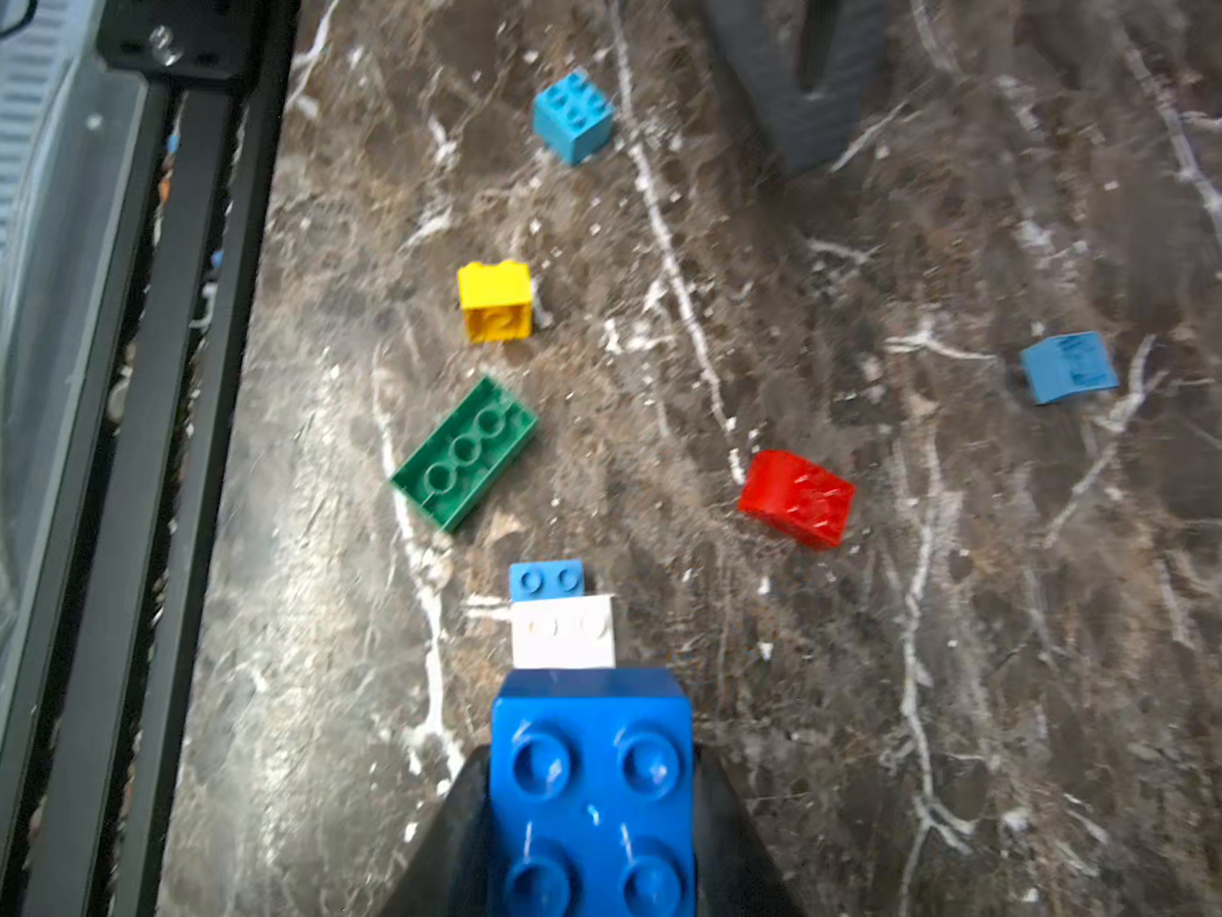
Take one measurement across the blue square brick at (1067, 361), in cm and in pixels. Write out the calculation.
Actual size ≈ 3.2 cm
Edge pixels: (1061, 335), (1075, 393)
Size in pixels = √((1075 − 1061)² + (393 − 335)²) = 60 px
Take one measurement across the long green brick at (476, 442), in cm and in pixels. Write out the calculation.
Actual size ≈ 6.3 cm
Edge pixels: (418, 507), (515, 400)
Size in pixels = √((515 − 418)² + (507 − 400)²) = 144 px
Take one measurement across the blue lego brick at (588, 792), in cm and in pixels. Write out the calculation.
Actual size ≈ 3.0 cm
Edge pixels: (489, 792), (692, 792)
Size in pixels = 692 − 489 = 203 px
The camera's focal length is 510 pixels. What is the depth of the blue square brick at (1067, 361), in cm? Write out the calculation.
Depth = focal length × actual size ÷ size in pixels = 510 × 3.2 ÷ 60 = 27.2 cm
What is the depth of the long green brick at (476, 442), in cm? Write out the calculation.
Depth = focal length × actual size ÷ size in pixels = 510 × 6.3 ÷ 144 = 22.3 cm
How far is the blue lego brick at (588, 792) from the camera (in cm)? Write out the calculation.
Depth = focal length × actual size ÷ size in pixels = 510 × 3.0 ÷ 203 = 7.5 cm
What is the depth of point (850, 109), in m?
0.123
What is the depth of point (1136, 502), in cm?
30.2
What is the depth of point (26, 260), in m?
0.237
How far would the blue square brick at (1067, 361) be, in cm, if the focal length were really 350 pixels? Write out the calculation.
Depth = focal length × actual size ÷ size in pixels = 350 × 3.2 ÷ 60 = 18.7 cm
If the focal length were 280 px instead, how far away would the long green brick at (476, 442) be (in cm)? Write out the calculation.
Depth = focal length × actual size ÷ size in pixels = 280 × 6.3 ÷ 144 = 12.2 cm
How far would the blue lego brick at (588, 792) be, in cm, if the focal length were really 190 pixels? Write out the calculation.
Depth = focal length × actual size ÷ size in pixels = 190 × 3.0 ÷ 203 = 2.8 cm
